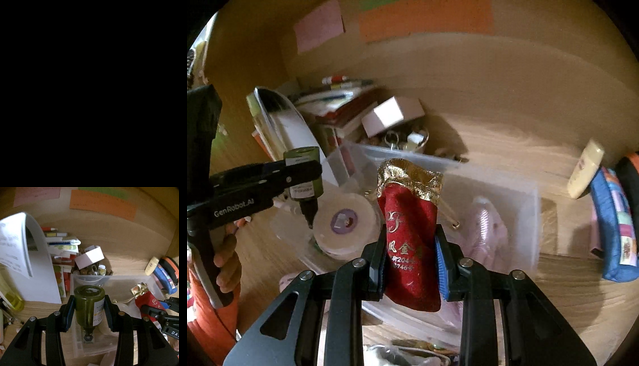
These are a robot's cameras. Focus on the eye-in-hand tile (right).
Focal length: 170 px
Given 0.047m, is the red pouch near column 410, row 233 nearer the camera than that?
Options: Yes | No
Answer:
No
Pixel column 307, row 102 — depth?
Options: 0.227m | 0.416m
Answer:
0.227m
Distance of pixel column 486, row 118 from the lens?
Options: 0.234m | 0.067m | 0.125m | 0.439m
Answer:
0.234m
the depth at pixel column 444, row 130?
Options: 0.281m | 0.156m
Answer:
0.281m
